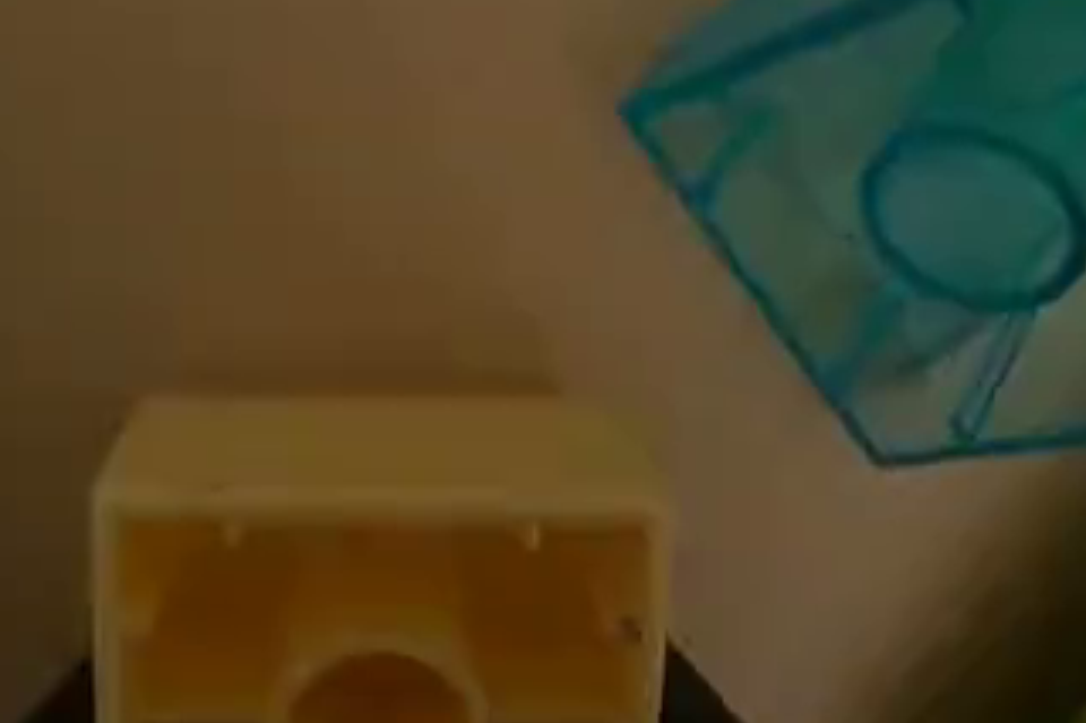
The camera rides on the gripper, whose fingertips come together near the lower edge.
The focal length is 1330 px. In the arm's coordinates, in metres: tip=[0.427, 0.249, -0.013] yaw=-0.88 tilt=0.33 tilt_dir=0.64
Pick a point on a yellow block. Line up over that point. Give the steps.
Yellow block: pixel (378, 714)
Going straight down, the gripper lands at: (378, 717)
Offset right in the image ≈ -0.001 m
Offset up in the image ≈ 0.010 m
Image right, in the arm's axes = (cos(yaw), sin(yaw)) = (cos(-0.88), sin(-0.88)) = (0.637, -0.771)
Image up, in the arm's axes = (-sin(yaw), cos(yaw)) = (0.771, 0.637)
Move = offset right × image right + offset up × image up = -0.001 × (0.637, -0.771) + 0.010 × (0.771, 0.637) = (0.007, 0.007) m
Goal = tip + move = (0.427, 0.249) + (0.007, 0.007) = (0.434, 0.256) m
Distance to move = √(0.007² + 0.007²) = 0.010 m
Lined up before moving (within 0.02 m)? 0.010 < 0.02, so yes
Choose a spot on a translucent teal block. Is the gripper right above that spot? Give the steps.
Translucent teal block: pixel (1057, 137)
Going straight down, the gripper lands at: (378, 717)
Offset right in the image ≈ 0.039 m
Offset up in the image ≈ 0.041 m
Image right, in the arm's axes = (cos(yaw), sin(yaw)) = (cos(-0.88), sin(-0.88)) = (0.637, -0.771)
Image up, in the arm's axes = (-sin(yaw), cos(yaw)) = (0.771, 0.637)
Move = offset right × image right + offset up × image up = 0.039 × (0.637, -0.771) + 0.041 × (0.771, 0.637) = (0.056, -0.004) m
Goal = tip + move = (0.427, 0.249) + (0.056, -0.004) = (0.483, 0.245) m
Distance to move = √(0.056² + (-0.004)²) = 0.056 m
Lined up (within 0.02 m)? 0.056 ≥ 0.02, so no
